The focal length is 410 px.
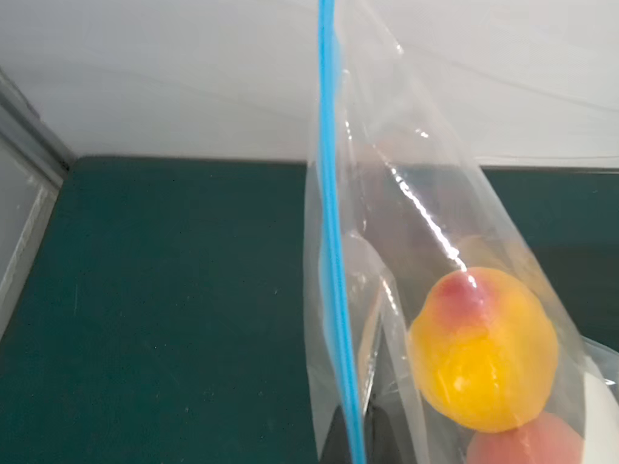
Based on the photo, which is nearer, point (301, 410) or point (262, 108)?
point (301, 410)

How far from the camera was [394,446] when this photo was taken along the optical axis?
3.10 inches

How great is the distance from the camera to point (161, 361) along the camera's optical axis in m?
0.371

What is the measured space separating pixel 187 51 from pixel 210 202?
0.143m

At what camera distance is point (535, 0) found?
0.274 metres

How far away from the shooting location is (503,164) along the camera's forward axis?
42.7 centimetres

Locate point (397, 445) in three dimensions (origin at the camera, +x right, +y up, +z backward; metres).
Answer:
(0.017, -0.037, -0.077)

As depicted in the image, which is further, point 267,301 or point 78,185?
point 78,185

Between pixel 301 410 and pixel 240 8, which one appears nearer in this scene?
pixel 240 8

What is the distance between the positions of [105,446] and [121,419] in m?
0.018

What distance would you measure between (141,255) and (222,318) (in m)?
0.104

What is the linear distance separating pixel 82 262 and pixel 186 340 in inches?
5.17

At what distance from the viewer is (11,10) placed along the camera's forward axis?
334 mm

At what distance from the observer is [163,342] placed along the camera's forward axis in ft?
1.241

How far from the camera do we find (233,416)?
1.129 ft

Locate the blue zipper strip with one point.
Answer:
(327, 165)

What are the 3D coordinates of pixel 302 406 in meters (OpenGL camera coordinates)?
(-0.003, -0.129, -0.340)

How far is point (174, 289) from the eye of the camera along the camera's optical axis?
0.399 m
